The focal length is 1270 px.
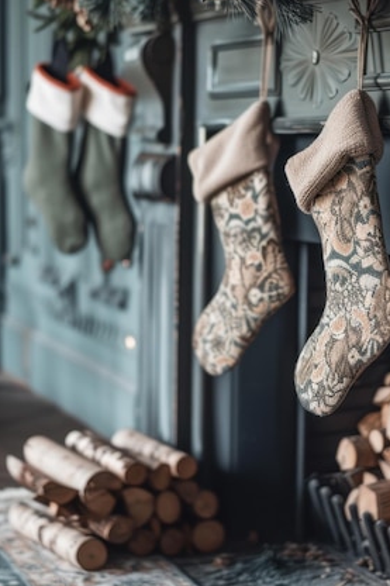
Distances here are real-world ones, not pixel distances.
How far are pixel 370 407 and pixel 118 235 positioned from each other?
1164 mm

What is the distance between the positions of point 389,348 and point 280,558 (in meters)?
0.58

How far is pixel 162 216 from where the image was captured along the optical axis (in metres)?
3.47

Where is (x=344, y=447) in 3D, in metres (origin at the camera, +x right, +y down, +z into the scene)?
(0.37, 0.39, 3.20)

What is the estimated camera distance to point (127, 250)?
4.12 metres

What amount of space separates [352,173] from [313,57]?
0.42 metres

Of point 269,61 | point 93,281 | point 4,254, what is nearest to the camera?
point 269,61

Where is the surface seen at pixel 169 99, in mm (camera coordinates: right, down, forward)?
(-68, -518, 3401)

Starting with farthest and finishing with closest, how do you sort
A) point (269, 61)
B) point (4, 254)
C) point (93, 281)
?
1. point (4, 254)
2. point (93, 281)
3. point (269, 61)

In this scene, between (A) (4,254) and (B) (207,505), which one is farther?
(A) (4,254)

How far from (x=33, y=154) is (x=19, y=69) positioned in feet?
4.00

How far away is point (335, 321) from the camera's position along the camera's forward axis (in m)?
2.55

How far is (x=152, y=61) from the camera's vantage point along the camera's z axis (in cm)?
339

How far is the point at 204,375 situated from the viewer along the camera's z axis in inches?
132

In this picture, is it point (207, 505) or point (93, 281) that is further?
point (93, 281)

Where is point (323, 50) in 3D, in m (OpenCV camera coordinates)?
(0.28, -0.53, 2.78)

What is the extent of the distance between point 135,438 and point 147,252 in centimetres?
52

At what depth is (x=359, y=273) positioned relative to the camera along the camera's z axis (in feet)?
8.17

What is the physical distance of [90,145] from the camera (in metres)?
4.14

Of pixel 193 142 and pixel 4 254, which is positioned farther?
pixel 4 254

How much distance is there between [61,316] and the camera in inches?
195

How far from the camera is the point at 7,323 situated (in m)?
5.57

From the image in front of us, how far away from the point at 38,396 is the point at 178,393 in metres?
1.80
